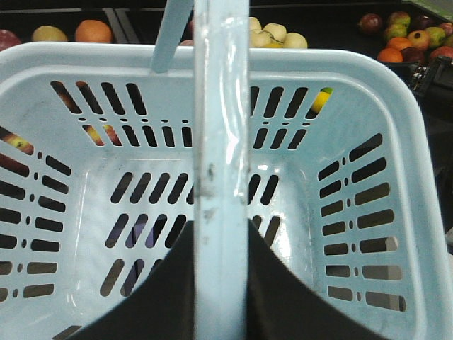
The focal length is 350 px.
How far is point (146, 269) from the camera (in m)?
0.317
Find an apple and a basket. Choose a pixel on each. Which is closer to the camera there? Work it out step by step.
Apple: pixel (419, 38), depth ≈ 122.9 cm
Basket: pixel (96, 205), depth ≈ 33.2 cm
Comparison: 33.2 < 122.9
Closer: basket
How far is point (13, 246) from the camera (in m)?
0.258
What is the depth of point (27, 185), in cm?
26.2
